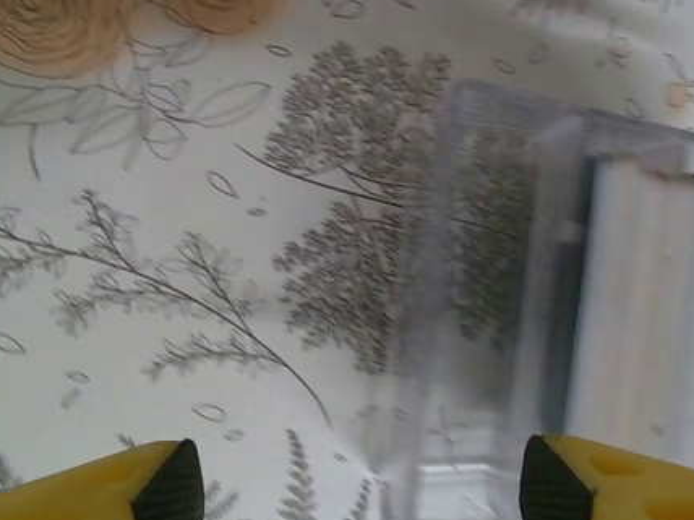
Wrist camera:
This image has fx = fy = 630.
Input: What depth does the camera see point <258, 89> at?
Output: 16.1 centimetres
Input: Now determine: point <175, 85> or point <552, 114>, which is farther from the camera?
Output: point <552, 114>
Input: I need to know: is point <86, 216> over 31 centimetres from the camera? (yes/no)
Output: no
Input: Tell me how far into the scene point <307, 509> sits, measured from the camera.
Output: 17.9 centimetres
Input: depth of point <670, 93>
Output: 20.1 centimetres
